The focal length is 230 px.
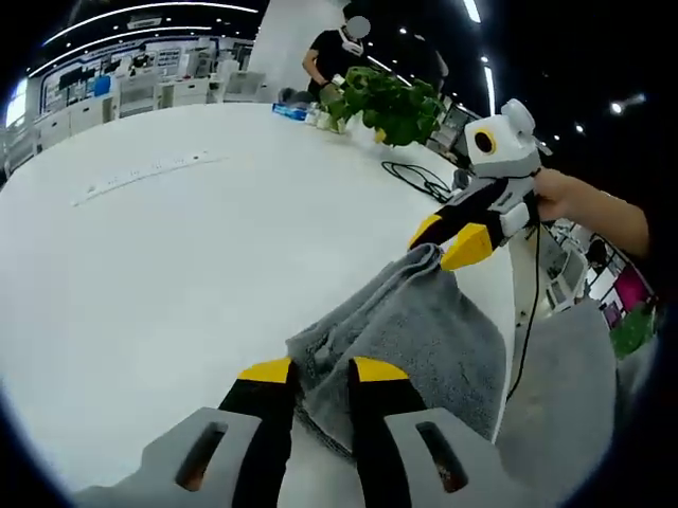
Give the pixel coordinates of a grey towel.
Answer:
(408, 339)

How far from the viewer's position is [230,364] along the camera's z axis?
133mm

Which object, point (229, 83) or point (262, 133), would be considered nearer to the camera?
point (262, 133)

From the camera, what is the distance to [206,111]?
56.1cm

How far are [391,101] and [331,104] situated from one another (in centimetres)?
19.0

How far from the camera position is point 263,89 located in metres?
2.044

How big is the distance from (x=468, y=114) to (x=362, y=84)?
629.3 cm

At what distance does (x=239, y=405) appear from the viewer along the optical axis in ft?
0.209

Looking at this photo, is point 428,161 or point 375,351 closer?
point 375,351

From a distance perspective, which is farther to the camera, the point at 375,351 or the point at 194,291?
the point at 194,291

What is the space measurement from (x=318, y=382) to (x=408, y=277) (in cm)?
11.6

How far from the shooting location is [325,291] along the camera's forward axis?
21.0cm

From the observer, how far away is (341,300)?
0.209 meters

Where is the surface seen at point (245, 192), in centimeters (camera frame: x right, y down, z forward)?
(-11.8, -8.9, 28.2)

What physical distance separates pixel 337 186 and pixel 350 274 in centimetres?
20.1

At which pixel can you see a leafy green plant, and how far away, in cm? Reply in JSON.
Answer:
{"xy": [387, 104], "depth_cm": 50.7}

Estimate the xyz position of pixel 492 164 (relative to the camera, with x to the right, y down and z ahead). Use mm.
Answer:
(169, -98, 177)

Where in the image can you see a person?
[337, 53]

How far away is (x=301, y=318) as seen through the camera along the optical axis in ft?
0.594

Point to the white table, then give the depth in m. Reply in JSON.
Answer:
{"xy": [191, 254], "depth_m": 0.184}

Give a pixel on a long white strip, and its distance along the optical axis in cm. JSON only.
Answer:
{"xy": [148, 175], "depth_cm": 24.1}

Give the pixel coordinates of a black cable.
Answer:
(418, 178)

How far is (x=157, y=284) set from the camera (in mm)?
149
